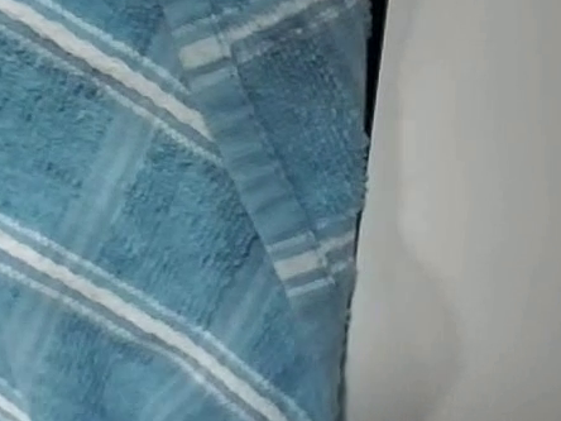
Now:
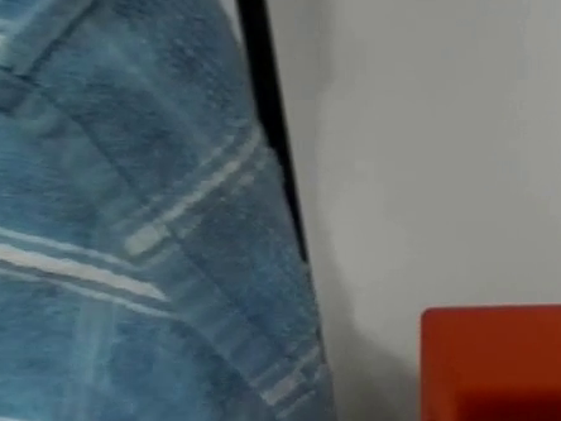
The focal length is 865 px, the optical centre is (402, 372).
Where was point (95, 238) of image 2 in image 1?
[153, 45]
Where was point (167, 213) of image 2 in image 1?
[235, 30]
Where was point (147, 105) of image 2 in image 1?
out of view
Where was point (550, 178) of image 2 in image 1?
out of view
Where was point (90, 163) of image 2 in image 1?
out of view
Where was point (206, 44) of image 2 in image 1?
out of view
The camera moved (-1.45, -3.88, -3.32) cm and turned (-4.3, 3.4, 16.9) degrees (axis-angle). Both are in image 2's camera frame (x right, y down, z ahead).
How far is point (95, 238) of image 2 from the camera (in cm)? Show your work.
Same point in image 1: (153, 45)
Lens distortion: small
Corrected for the turn = (153, 45) rotated by (4.3, -3.4, -16.9) degrees = (-10, 61)
Parallax in y = 61 - 238 = -177 px
Pixels from centre = 61 - 372 = -311 px
Depth = (focal length * move down - pixels from centre * move ahead) / parallax = (865 * (-3.88) - (-311) * (-3.32)) / (-177) = (-3356.2 - 1032.52) / (-177) = -4388.72 / (-177) = 24.8 cm
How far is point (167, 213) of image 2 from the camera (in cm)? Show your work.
Same point in image 1: (235, 30)
Lens distortion: small
Corrected for the turn = (235, 30) rotated by (4.3, -3.4, -16.9) degrees = (69, 22)
Parallax in y = 22 - 213 = -191 px
Pixels from centre = 22 - 372 = -350 px
Depth = (focal length * move down - pixels from centre * move ahead) / parallax = (865 * (-3.88) - (-350) * (-3.32)) / (-191) = (-3356.2 - 1162) / (-191) = -4518.2 / (-191) = 23.7 cm
